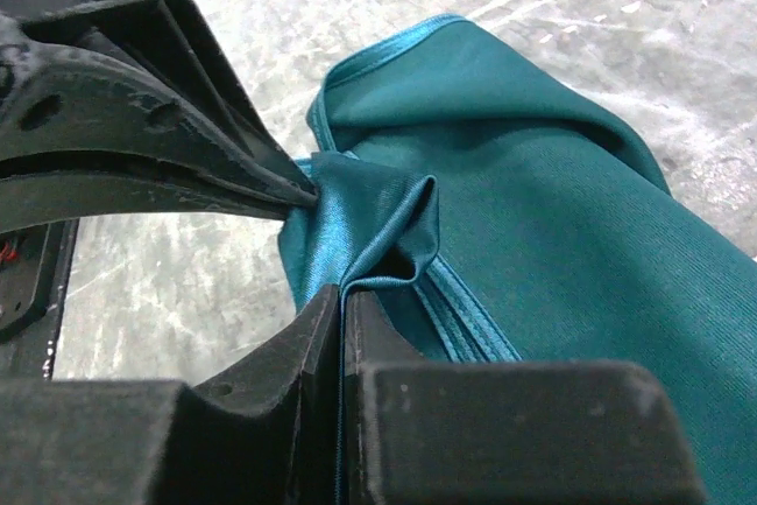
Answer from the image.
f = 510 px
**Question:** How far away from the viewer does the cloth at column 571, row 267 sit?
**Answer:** 14.7 centimetres.

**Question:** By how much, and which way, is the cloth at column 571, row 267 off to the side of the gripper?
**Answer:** 6.6 centimetres to the right.

